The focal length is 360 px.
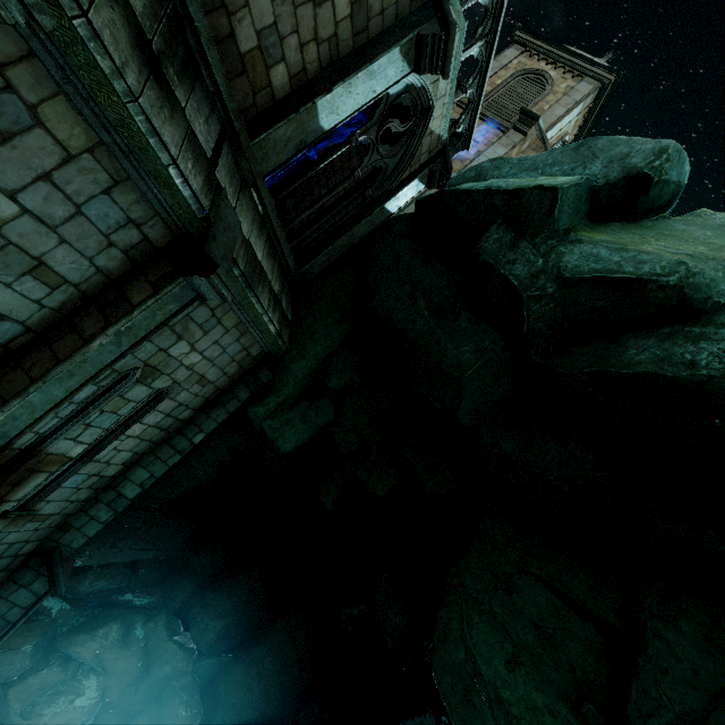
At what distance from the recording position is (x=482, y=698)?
6441 mm

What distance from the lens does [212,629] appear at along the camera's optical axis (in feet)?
46.1

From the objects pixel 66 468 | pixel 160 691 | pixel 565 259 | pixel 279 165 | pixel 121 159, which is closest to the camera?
pixel 121 159

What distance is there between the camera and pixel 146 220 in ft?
14.1

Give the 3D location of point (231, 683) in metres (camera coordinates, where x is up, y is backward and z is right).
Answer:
(-12.19, -13.76, -4.97)

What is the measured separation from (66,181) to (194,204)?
1219 millimetres

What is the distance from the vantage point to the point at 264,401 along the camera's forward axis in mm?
8445

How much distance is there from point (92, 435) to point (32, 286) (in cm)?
318

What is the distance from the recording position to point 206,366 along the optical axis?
7105 mm

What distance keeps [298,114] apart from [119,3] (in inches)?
111

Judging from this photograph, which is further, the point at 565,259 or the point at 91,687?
the point at 91,687

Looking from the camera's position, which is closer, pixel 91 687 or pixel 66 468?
pixel 66 468

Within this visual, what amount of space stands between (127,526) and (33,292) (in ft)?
32.1

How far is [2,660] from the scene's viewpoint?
1126 cm

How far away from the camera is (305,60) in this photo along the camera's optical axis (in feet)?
17.9

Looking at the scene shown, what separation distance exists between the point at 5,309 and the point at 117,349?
1084 mm

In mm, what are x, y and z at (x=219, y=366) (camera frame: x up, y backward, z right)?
(-81, -7418, -2932)

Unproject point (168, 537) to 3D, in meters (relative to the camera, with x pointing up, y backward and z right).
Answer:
(-6.17, -12.79, -6.85)

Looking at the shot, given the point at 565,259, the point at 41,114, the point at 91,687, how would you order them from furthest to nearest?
the point at 91,687
the point at 565,259
the point at 41,114

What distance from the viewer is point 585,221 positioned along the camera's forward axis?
5.69 meters

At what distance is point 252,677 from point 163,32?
18186 mm

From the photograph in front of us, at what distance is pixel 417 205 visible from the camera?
26.1 feet
